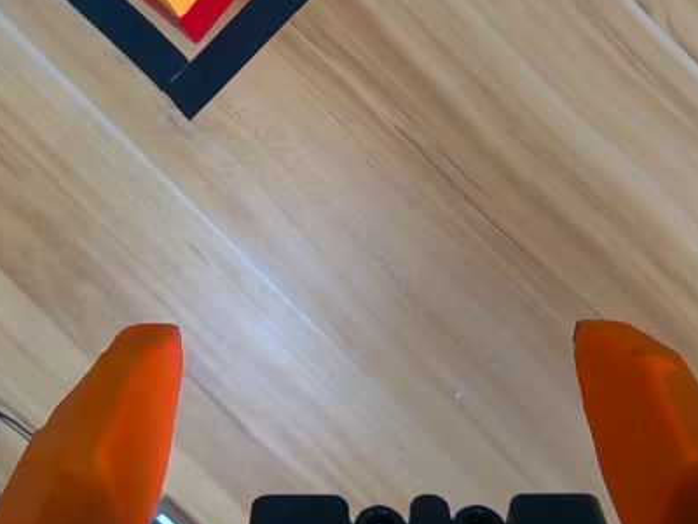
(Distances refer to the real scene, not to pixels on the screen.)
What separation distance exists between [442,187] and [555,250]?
0.207 feet

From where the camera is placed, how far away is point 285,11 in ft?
1.108

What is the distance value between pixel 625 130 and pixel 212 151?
7.88 inches

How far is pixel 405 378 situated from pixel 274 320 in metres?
0.071

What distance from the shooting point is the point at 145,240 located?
339mm

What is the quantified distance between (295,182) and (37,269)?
13.6 centimetres

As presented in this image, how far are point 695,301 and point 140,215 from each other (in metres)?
0.275

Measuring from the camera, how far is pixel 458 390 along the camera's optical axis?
33.4 centimetres

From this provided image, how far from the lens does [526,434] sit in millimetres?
333

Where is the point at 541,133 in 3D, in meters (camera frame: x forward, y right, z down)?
(0.333, 0.093, -0.061)

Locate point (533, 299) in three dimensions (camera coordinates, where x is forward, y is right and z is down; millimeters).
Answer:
(333, 90, 19)

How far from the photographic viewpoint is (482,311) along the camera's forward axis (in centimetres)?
33.4

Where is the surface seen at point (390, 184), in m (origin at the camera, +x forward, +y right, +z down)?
(0.336, 0.020, -0.037)

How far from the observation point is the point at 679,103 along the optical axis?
0.331 metres

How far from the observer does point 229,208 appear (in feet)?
1.110

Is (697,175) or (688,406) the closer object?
(688,406)

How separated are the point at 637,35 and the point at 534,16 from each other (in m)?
0.050

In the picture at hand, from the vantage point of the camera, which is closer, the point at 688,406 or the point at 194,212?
the point at 688,406

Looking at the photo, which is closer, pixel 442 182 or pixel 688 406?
pixel 688 406

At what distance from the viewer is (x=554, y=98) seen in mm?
333

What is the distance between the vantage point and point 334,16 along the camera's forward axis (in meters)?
0.337
